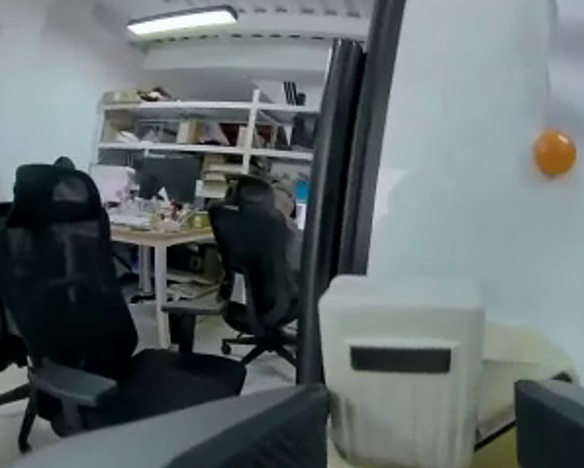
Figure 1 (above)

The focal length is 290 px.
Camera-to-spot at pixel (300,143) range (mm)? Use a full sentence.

The estimated depth of the spot at pixel (300,143) from the camera is 3038 mm.

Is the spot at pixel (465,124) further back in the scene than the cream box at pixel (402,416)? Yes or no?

Yes.

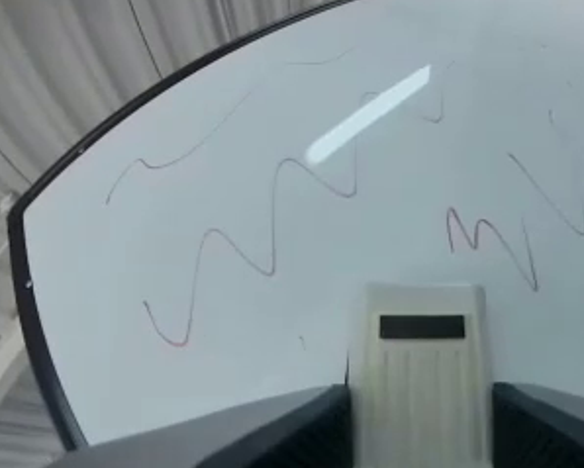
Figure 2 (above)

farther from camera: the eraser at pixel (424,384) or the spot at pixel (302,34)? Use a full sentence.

Of the pair the eraser at pixel (424,384) and the spot at pixel (302,34), the one farther out is the spot at pixel (302,34).

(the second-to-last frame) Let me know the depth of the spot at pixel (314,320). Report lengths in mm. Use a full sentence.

Looking through the camera, the spot at pixel (314,320) is about 193 mm away.

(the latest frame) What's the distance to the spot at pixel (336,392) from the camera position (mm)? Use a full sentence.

The camera sees the spot at pixel (336,392) at a depth of 103 mm.

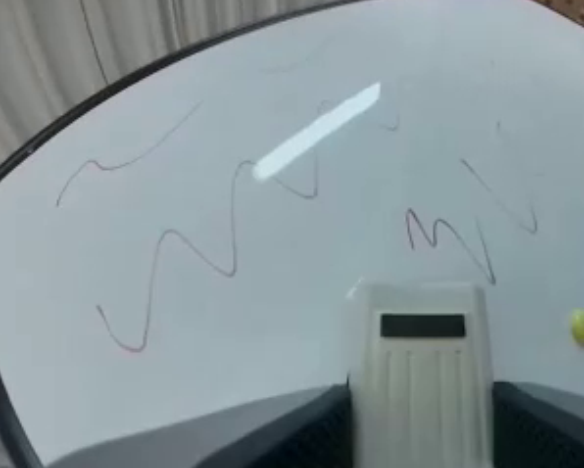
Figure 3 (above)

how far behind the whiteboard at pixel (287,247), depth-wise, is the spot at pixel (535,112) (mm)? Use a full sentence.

With the whiteboard at pixel (287,247) set to zero depth, the spot at pixel (535,112) sits at 52 mm.

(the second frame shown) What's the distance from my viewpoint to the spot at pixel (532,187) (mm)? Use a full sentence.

Measured from the camera, the spot at pixel (532,187) is 146 mm away.

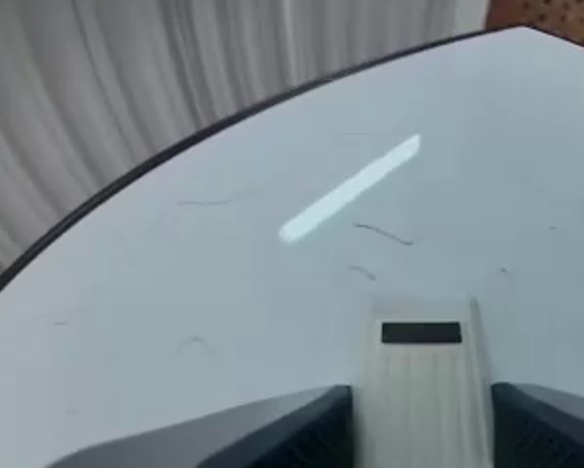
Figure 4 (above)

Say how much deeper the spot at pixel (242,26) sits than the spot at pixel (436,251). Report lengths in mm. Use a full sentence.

With the spot at pixel (436,251) set to zero depth, the spot at pixel (242,26) sits at 1229 mm.

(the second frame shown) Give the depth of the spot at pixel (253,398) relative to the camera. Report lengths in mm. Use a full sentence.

Along the camera's viewing axis, the spot at pixel (253,398) is 141 mm out.

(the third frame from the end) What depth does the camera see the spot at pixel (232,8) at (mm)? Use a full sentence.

The depth of the spot at pixel (232,8) is 1399 mm.

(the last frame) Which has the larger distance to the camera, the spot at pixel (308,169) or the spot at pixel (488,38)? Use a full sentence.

Ranking the spot at pixel (308,169) and the spot at pixel (488,38) by depth, the farther comes out as the spot at pixel (488,38).

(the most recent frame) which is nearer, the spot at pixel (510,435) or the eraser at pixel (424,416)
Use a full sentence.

Of the spot at pixel (510,435) and the eraser at pixel (424,416), the lower depth value goes to the spot at pixel (510,435).

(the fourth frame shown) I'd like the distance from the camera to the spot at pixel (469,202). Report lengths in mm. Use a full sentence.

The range from the camera to the spot at pixel (469,202) is 189 mm.

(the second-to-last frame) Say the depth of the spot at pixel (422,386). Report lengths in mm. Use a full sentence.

The spot at pixel (422,386) appears at a camera distance of 94 mm.

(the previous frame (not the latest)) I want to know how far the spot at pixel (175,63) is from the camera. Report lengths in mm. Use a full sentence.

Measured from the camera, the spot at pixel (175,63) is 314 mm away.

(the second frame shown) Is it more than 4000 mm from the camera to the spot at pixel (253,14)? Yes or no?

No.

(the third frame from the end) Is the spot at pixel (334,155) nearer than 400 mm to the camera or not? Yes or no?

Yes.

